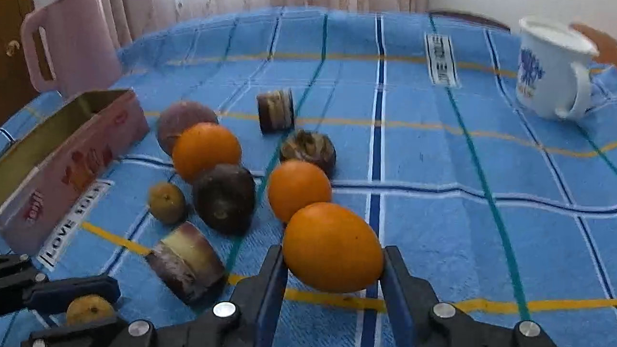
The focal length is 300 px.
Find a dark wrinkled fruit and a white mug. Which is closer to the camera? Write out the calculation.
Dark wrinkled fruit: at (308, 149), depth ~ 19.0 cm
White mug: at (550, 73), depth ~ 23.0 cm
Depths: 19.0 < 23.0
Closer: dark wrinkled fruit
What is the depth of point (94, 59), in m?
0.377
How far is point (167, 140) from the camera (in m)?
0.188
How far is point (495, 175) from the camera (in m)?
0.188
